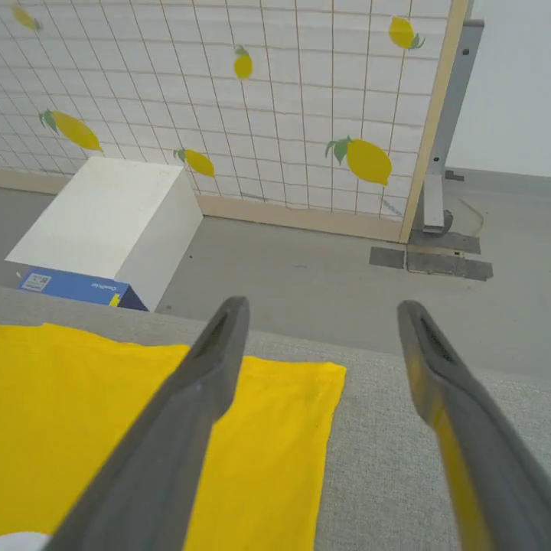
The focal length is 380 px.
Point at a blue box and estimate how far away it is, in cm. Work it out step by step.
Location: (73, 288)
Edge pixels: (23, 277), (139, 298)
Size in the image = √((139 - 23)² + (298 - 277)²) = 118 px
Actual size ≈ 19.0 cm
Depth = focal length · actual size / size in the image = 380 · 19.0 / 118 = 61.2 cm
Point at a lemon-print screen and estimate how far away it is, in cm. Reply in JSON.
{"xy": [203, 99], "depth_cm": 63.3}
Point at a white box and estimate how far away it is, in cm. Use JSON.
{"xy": [111, 219], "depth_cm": 68.7}
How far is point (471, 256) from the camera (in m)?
0.788
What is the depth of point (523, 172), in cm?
83.1
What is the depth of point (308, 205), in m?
0.784
